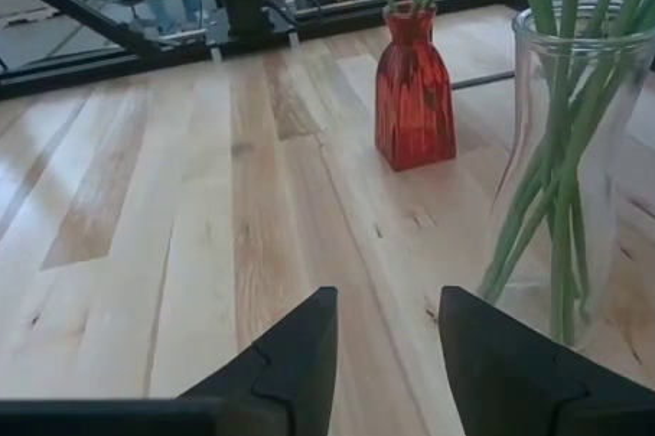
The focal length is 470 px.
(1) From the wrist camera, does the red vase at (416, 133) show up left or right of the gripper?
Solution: Right, no doubt.
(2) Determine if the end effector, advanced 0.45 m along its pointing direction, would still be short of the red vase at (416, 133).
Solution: Nope.
